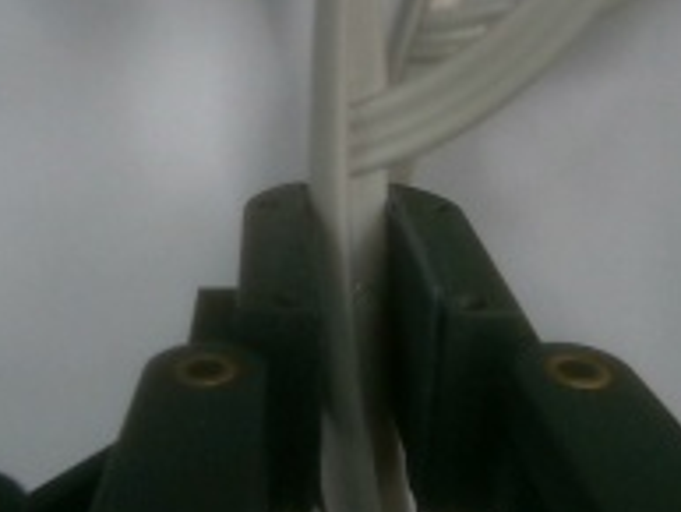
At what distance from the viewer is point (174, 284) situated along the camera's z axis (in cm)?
12.7

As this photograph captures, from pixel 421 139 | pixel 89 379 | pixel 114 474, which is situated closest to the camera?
pixel 114 474

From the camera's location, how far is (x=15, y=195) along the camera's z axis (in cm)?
12.8

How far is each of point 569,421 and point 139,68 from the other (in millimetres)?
98

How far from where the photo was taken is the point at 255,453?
61 mm

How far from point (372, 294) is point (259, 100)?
2.04 inches

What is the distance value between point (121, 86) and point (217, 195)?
2.7 cm

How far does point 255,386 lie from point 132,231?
0.219 ft

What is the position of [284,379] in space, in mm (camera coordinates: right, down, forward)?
(-6, 12, 78)

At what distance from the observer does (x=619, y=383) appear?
73 mm

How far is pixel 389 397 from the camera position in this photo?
0.10m

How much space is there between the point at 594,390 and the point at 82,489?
4.6 centimetres

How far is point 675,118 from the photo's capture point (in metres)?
0.14

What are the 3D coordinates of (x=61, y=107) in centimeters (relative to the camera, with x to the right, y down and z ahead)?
(-5.0, -2.6, 13.1)

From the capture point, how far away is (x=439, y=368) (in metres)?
0.08

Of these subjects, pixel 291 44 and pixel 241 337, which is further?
pixel 291 44

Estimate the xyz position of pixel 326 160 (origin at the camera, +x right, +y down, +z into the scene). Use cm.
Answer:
(-0.2, -1.2, 9.7)

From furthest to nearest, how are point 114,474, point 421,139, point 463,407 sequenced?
point 421,139
point 463,407
point 114,474

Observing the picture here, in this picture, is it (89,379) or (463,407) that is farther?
(89,379)

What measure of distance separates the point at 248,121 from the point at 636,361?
0.246 feet

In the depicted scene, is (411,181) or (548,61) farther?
(411,181)

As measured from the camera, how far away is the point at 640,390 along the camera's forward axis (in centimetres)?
7.3

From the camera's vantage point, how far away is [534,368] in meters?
0.07
